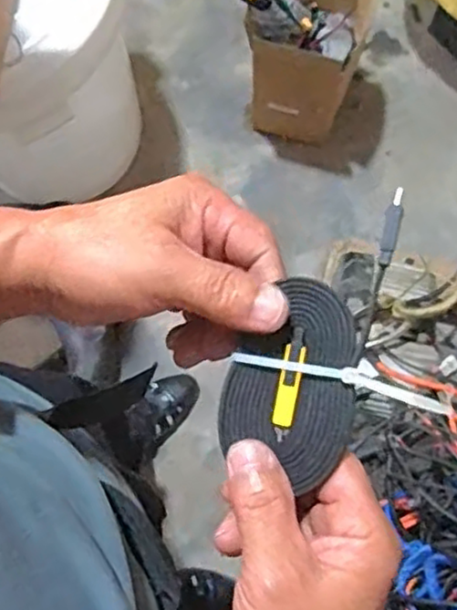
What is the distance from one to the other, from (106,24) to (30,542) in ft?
2.600

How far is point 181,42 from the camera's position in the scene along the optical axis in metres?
1.481

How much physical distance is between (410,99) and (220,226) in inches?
49.51

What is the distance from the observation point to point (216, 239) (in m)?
0.320

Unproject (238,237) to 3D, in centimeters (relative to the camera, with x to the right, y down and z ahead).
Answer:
(0.5, -3.1, 32.0)

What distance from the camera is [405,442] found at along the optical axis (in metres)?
0.790

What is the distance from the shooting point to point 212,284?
0.972 ft

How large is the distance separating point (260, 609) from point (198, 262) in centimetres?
14.4

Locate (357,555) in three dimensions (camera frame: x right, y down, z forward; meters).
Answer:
(0.055, 0.106, 0.287)

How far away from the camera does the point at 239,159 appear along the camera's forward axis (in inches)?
56.32

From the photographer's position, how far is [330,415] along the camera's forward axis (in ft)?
1.002

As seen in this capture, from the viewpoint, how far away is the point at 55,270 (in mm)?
307

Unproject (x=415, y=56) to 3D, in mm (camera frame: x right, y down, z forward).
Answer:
(391, -514, 1425)

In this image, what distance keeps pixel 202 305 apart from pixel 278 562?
0.362ft

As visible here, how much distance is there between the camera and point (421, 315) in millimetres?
1077

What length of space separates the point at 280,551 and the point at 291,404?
0.062m

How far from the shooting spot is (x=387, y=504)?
802mm
